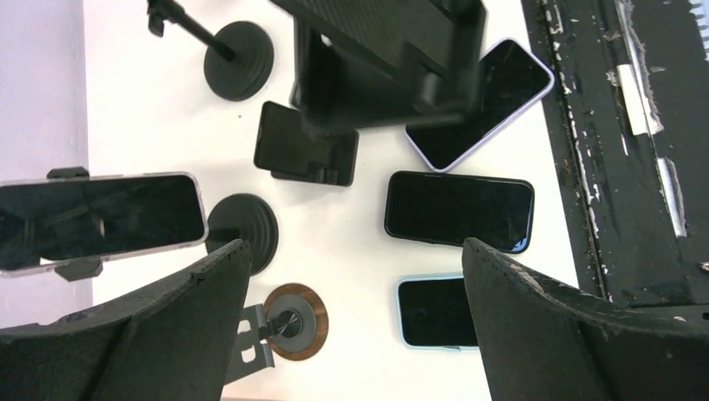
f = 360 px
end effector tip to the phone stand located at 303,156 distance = 25.7 centimeters
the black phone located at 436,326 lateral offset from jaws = Right: 8.3 centimeters
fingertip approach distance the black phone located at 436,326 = 5.8 centimeters
